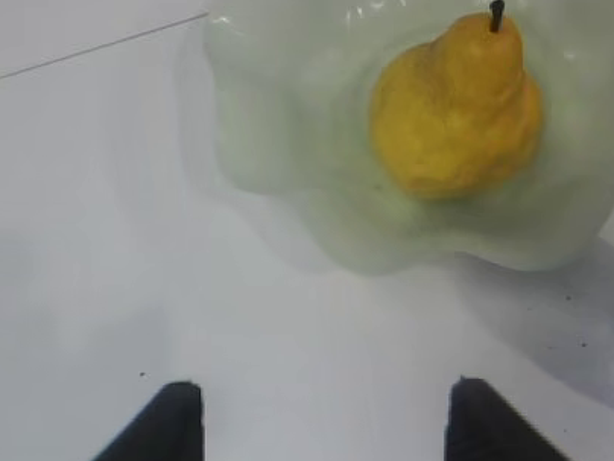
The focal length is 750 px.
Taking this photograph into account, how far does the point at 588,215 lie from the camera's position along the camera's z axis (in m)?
0.294

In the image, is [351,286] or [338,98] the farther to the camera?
[338,98]

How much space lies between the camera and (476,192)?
0.334 m

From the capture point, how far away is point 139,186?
391 millimetres

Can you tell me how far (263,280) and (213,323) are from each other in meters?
0.031

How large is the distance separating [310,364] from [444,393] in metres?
0.061

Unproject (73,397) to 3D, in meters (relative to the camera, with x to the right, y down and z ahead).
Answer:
(-0.109, 0.078, 0.352)

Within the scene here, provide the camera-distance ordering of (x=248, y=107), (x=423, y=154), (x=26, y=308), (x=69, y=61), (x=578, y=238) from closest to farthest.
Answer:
1. (x=578, y=238)
2. (x=423, y=154)
3. (x=248, y=107)
4. (x=26, y=308)
5. (x=69, y=61)

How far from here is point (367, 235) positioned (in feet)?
1.071

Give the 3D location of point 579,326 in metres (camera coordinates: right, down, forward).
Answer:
(0.118, 0.042, 0.325)

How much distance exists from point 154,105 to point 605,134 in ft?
0.756

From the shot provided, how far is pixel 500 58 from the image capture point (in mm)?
285

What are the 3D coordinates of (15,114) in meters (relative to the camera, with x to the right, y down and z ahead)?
(-0.163, -0.065, 0.423)

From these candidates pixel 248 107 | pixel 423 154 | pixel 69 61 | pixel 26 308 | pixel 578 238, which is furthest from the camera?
pixel 69 61

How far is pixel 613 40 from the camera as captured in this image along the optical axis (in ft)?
1.151

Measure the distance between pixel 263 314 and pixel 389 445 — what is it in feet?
0.273

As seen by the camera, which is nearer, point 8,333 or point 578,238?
point 578,238

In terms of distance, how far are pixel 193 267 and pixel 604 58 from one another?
0.720 feet

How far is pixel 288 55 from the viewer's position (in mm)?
378

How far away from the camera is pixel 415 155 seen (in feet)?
1.034

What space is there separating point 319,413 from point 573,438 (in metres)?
0.106

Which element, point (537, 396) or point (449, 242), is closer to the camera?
point (449, 242)

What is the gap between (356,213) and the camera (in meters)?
0.343
